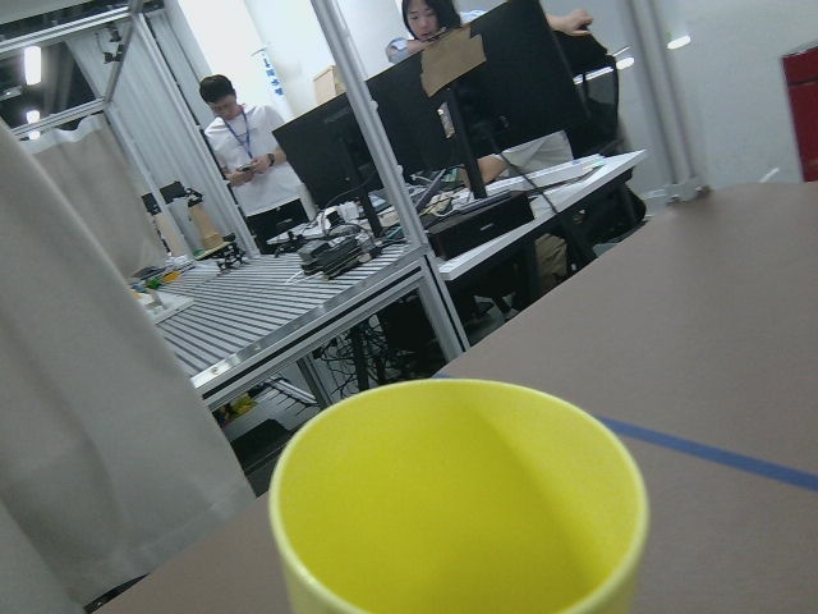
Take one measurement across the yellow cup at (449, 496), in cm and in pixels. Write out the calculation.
Real size: about 7.2 cm
Opposite edges: (271, 496), (646, 496)
Size in the image = 646 - 271 = 375 px
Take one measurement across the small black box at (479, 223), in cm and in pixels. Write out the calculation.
Real size: about 7.9 cm
Opposite edges: (473, 210), (487, 240)
Size in the image = sqrt((487 - 473)^2 + (240 - 210)^2) = 33 px
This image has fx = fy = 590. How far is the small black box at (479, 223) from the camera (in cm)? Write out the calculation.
Depth = focal length * real size / size in the image = 590 * 7.9 / 33 = 141.2 cm
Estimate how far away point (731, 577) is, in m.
0.25
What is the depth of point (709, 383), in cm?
37.1
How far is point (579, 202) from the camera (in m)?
1.51
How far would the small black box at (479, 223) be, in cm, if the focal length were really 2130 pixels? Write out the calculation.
Depth = focal length * real size / size in the image = 2130 * 7.9 / 33 = 509.9 cm
